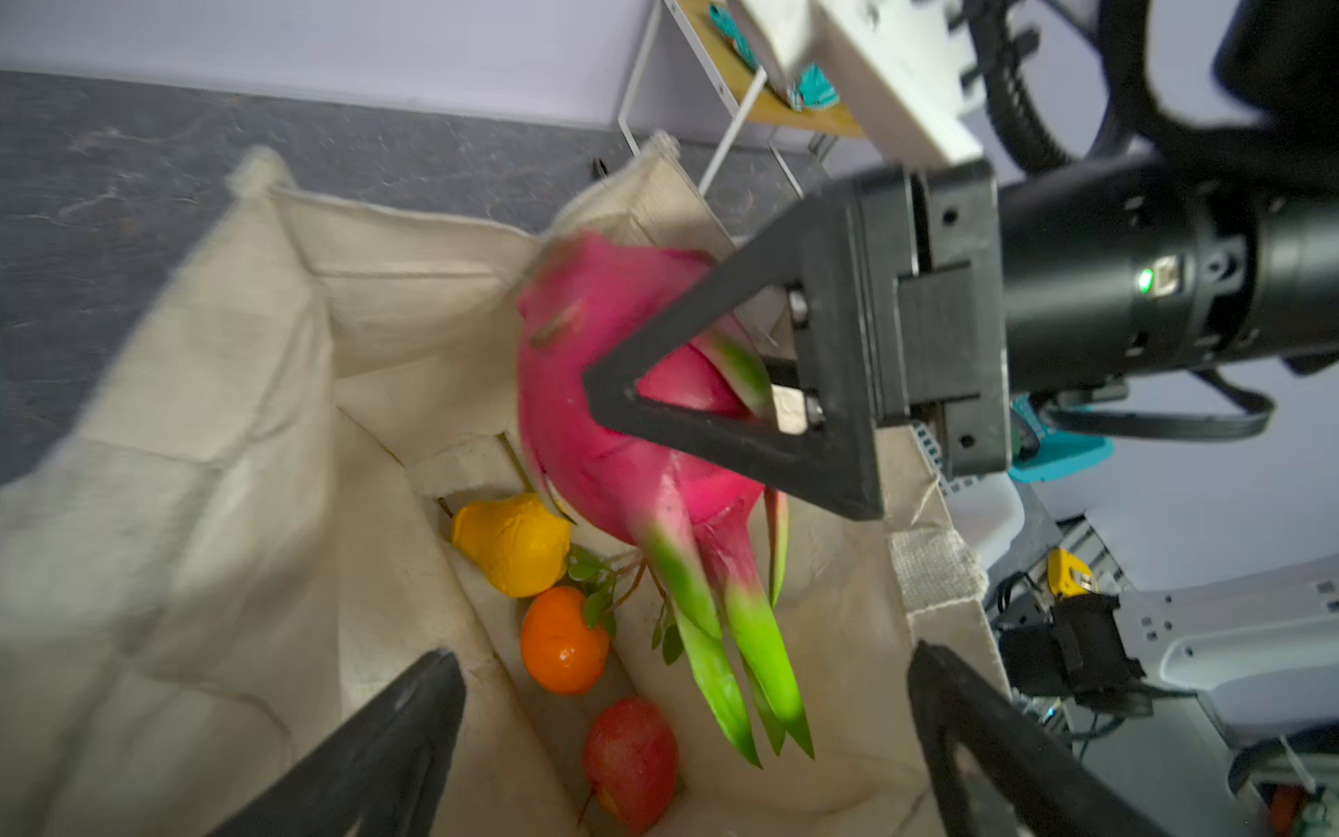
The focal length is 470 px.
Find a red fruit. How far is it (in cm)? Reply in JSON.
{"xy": [630, 757], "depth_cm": 28.1}
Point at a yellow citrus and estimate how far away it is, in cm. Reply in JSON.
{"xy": [511, 543], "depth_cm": 30.1}
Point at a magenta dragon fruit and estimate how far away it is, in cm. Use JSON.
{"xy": [561, 405], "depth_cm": 13.7}
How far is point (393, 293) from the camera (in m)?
0.152
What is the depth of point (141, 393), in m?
0.098
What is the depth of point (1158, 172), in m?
0.106
